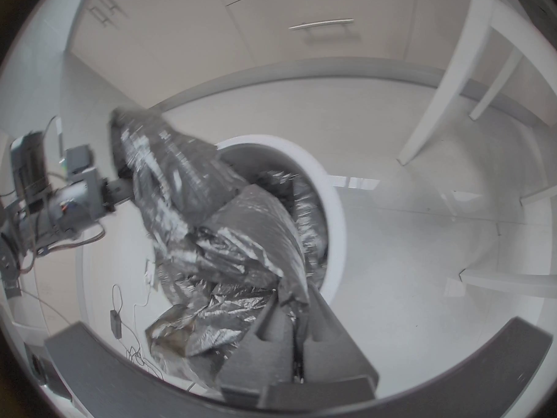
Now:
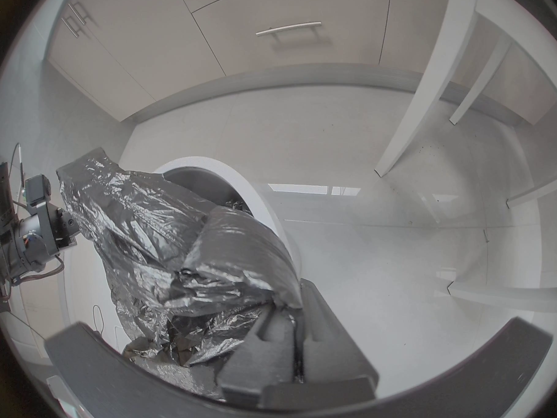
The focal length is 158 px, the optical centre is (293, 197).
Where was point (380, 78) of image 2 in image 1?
[404, 72]
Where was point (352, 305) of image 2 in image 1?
[370, 283]
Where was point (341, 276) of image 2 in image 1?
[362, 255]
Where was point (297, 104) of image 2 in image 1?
[324, 94]
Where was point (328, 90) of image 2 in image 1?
[354, 82]
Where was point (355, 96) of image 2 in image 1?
[380, 89]
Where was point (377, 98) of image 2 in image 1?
[401, 91]
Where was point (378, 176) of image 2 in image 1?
[400, 164]
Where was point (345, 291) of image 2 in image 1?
[364, 269]
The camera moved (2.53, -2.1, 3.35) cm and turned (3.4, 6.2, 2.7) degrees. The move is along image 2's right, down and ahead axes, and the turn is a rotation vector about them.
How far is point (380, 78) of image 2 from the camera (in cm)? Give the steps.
Same point in image 1: (404, 72)
Lens distortion: too large to triangulate
Estimated depth ≈ 38.2 cm
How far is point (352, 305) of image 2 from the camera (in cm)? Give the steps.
Same point in image 1: (370, 283)
Lens distortion: too large to triangulate
Estimated depth ≈ 27.9 cm
